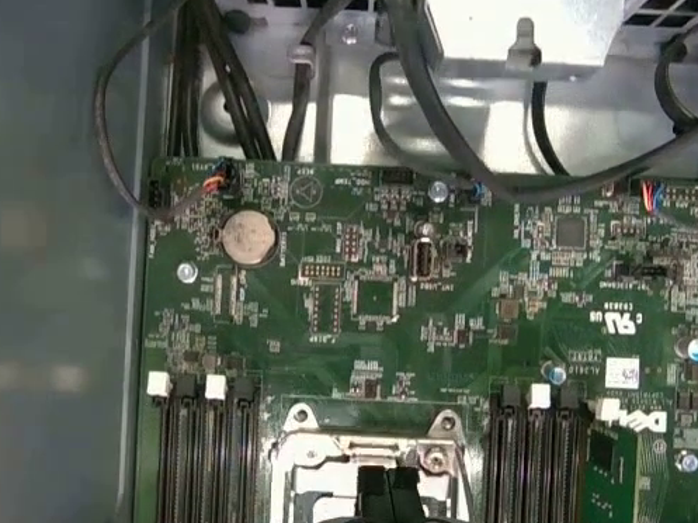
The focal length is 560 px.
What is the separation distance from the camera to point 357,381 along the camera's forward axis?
8.33 inches

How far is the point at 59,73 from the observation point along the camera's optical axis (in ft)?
0.502

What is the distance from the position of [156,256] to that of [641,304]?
187 mm

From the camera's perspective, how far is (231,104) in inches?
8.88

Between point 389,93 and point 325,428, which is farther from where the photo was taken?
point 389,93

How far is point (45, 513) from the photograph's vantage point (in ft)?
0.507

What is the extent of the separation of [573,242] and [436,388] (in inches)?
3.03

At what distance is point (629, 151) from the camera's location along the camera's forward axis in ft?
0.745

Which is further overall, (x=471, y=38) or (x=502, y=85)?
(x=502, y=85)

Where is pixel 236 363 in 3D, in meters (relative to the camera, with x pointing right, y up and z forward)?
(-0.043, -0.039, 0.212)

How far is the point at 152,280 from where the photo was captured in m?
0.214

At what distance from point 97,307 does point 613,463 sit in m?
0.180

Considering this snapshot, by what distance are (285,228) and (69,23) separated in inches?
3.76

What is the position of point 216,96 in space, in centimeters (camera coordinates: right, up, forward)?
(-5.4, 6.8, 23.2)

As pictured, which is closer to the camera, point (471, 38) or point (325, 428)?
point (471, 38)

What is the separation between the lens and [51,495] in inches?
6.21

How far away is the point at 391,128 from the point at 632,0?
9.9cm

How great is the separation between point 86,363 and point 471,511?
14.7 centimetres

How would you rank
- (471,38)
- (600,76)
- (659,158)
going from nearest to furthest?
(471,38), (659,158), (600,76)

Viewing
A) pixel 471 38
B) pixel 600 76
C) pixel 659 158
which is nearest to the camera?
pixel 471 38

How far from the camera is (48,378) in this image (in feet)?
0.507

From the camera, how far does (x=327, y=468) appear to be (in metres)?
0.204

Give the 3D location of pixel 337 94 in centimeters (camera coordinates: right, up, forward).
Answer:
(-0.5, 6.8, 23.1)
